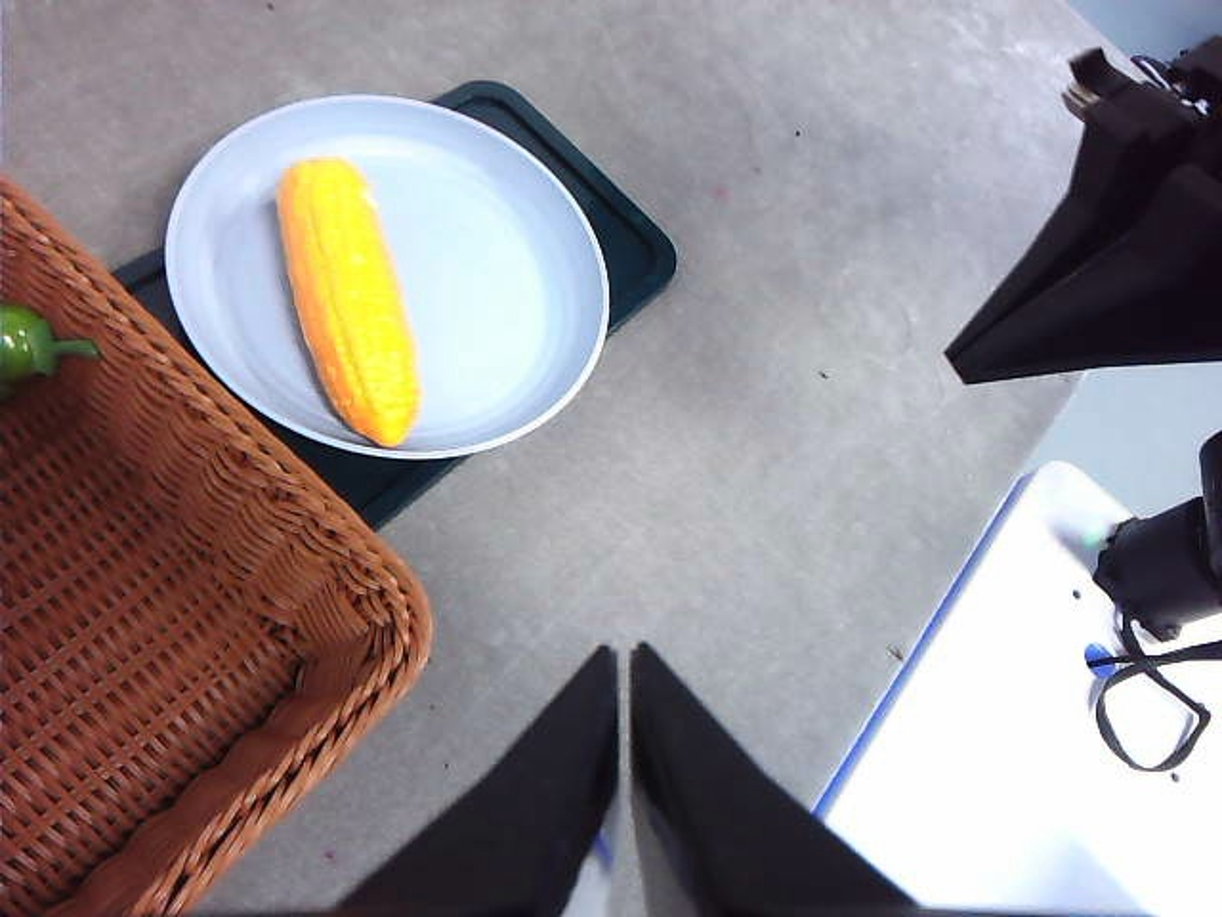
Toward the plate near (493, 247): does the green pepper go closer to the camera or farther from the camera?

farther

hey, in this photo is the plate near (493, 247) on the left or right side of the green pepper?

right

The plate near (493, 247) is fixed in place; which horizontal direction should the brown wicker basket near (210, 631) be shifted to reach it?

right

